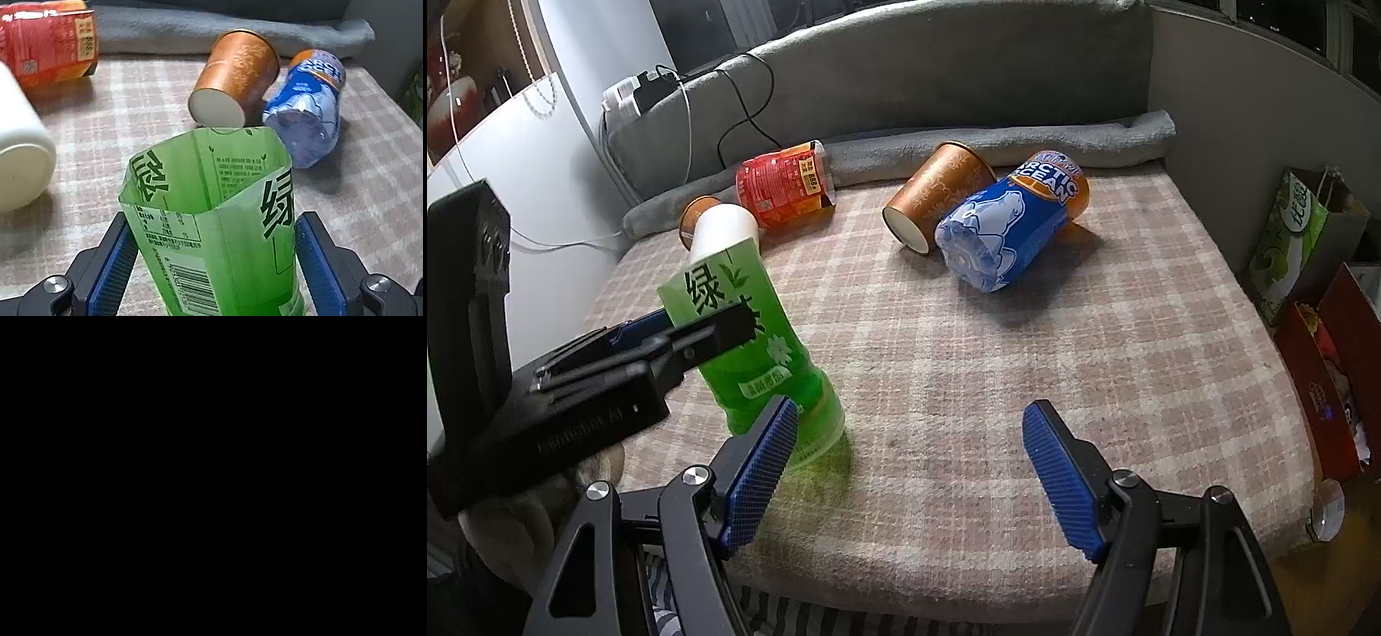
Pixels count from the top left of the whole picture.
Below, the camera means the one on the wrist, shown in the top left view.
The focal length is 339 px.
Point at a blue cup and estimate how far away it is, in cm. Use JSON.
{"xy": [306, 108], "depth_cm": 24.7}
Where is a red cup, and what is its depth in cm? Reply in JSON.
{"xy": [43, 48], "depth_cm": 24.7}
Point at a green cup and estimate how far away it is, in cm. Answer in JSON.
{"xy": [218, 250], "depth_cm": 9.1}
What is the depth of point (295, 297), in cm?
11.9
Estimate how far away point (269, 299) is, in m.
0.11
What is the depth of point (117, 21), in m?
0.34
